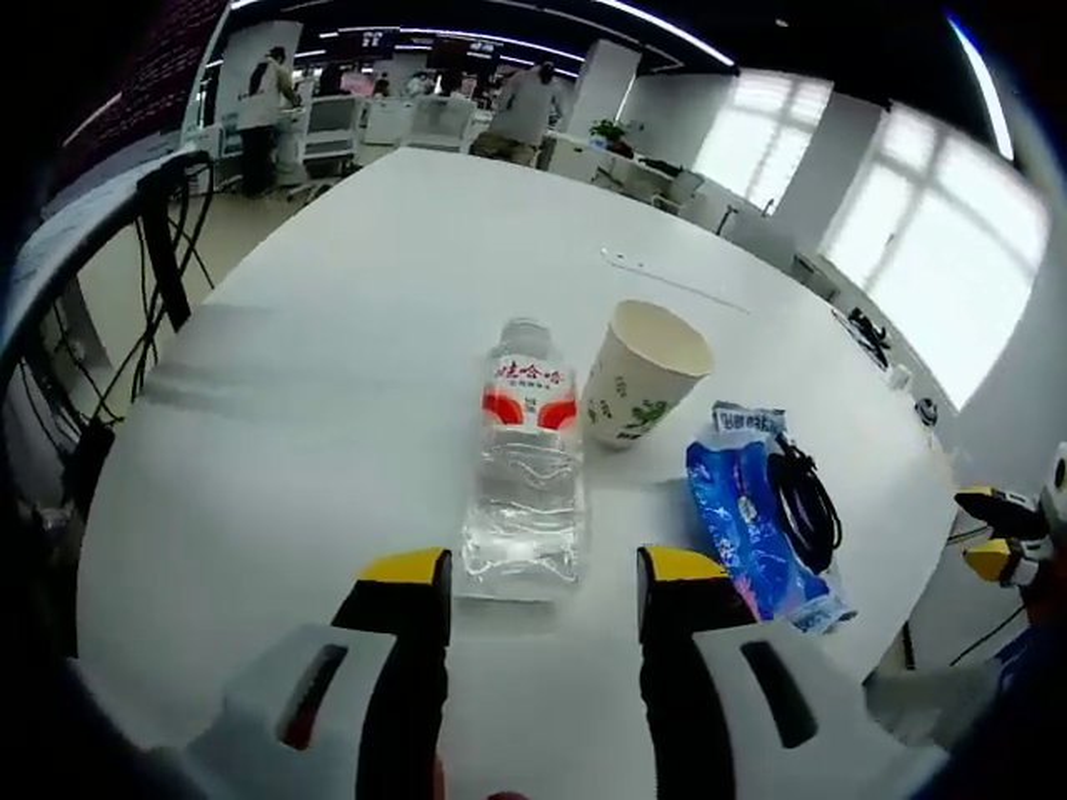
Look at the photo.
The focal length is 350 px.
For horizontal centring in the image, the blue packet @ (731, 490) has to move to the left.
camera-frame move from the paper cup @ (627, 387) to the blue packet @ (731, 490): 79 mm to the right, 68 mm down and 15 mm forward
